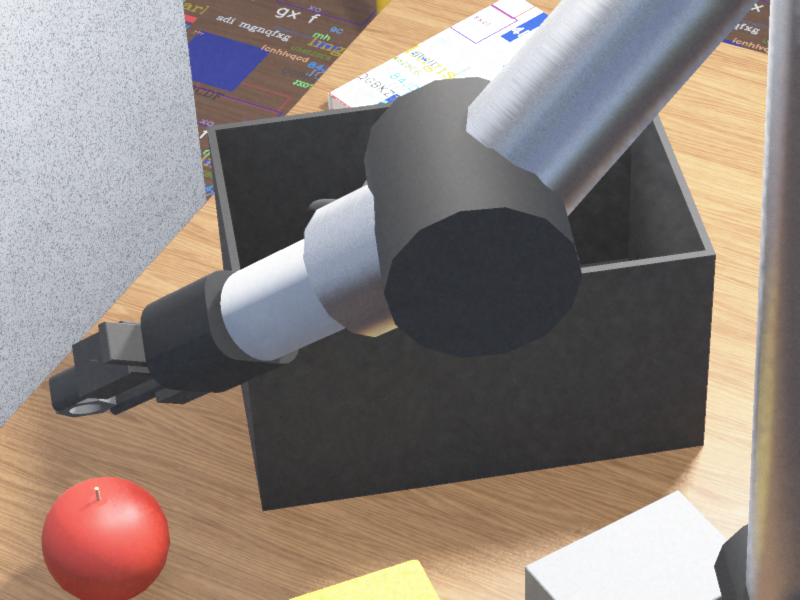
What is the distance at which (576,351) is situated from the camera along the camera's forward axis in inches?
60.84

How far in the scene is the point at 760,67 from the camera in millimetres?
1937

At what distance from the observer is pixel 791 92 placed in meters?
1.076

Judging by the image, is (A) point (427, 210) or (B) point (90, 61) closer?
(A) point (427, 210)

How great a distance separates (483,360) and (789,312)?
401 millimetres

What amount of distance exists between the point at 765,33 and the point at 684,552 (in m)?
1.699

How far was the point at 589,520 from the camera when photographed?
1.577 m

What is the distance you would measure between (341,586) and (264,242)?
29.5cm

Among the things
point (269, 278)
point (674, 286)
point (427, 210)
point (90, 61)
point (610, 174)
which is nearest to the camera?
point (427, 210)

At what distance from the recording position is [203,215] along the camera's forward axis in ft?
5.988

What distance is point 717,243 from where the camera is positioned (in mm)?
1778

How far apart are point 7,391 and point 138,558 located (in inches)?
28.23

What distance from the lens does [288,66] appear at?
121.09 inches

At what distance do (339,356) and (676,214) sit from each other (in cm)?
24.8

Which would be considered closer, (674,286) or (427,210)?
(427,210)

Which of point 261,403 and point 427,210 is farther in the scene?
point 261,403

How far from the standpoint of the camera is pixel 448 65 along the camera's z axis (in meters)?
1.928

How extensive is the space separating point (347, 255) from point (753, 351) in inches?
28.77

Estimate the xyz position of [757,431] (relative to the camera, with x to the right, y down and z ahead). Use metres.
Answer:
(0.183, 0.067, 1.236)

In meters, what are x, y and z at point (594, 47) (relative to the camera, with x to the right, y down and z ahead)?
(0.078, -0.102, 0.972)

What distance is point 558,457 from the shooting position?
1.607 m

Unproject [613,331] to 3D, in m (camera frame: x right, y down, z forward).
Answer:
(0.136, 0.020, 1.539)

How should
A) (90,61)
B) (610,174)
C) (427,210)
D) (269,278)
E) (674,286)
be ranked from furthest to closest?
(90,61) → (610,174) → (674,286) → (269,278) → (427,210)
